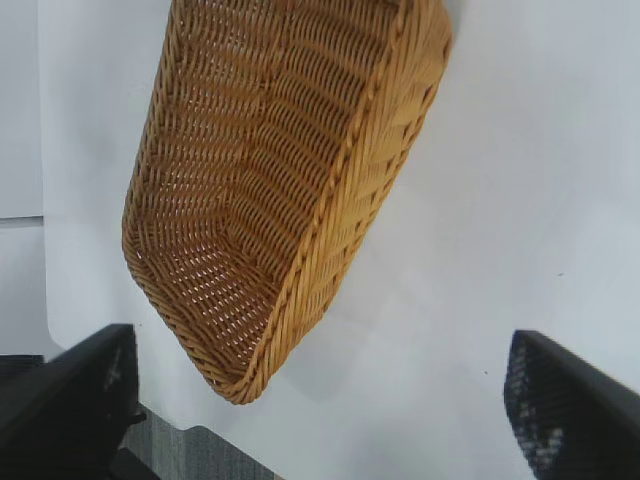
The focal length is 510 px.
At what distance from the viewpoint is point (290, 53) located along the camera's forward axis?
37.0cm

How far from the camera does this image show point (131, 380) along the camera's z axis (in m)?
0.117

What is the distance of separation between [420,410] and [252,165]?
219mm

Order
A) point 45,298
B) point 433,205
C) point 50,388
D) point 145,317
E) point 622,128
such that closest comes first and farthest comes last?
point 50,388 < point 622,128 < point 433,205 < point 145,317 < point 45,298

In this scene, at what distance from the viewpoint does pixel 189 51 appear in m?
0.352

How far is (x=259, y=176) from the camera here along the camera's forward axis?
0.403m

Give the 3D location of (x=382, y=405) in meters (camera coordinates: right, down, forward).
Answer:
(0.040, 0.118, 0.344)

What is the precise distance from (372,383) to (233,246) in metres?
0.162

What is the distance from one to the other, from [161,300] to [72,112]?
344 millimetres

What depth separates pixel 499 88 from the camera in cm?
28.3

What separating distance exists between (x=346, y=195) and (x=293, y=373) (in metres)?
0.204

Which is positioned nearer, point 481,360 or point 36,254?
point 481,360

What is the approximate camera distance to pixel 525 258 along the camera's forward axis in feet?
0.916

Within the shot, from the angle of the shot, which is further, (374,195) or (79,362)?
(374,195)

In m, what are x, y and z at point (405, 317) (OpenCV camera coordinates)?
(0.053, 0.057, 0.329)

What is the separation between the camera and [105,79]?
0.554 metres

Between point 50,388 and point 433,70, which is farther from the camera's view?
point 433,70

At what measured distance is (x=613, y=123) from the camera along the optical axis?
25.0 centimetres

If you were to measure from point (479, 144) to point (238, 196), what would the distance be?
0.205 metres

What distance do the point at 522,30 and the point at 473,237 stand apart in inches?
4.49

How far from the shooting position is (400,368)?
0.333 metres

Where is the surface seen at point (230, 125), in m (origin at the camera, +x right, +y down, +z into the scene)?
(-0.072, -0.081, 0.400)

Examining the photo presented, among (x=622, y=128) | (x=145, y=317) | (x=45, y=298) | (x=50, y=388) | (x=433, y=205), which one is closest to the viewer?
(x=50, y=388)
